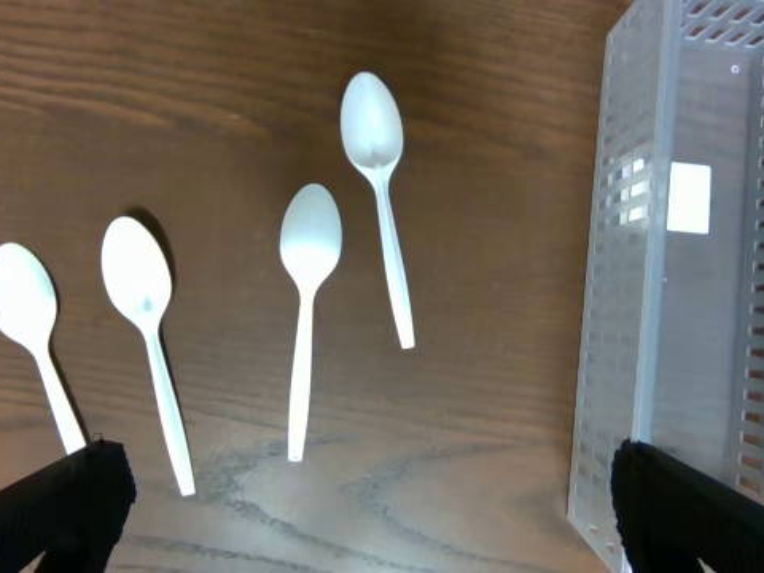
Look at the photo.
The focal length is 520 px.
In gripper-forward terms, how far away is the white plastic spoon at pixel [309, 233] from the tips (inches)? Roughly 8.9 inches ahead of the tips.
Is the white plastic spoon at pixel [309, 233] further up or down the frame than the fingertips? In the frame, the white plastic spoon at pixel [309, 233] appears further up.
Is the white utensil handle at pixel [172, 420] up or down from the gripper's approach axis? The gripper should go down.
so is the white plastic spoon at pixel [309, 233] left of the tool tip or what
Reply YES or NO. YES
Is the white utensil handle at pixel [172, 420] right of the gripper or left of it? I'd say left.
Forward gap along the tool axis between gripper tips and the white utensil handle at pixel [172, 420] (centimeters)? 17.2 centimeters forward.
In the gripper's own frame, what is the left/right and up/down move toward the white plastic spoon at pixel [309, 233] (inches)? Shift 1.3 inches left and 1.4 inches down.
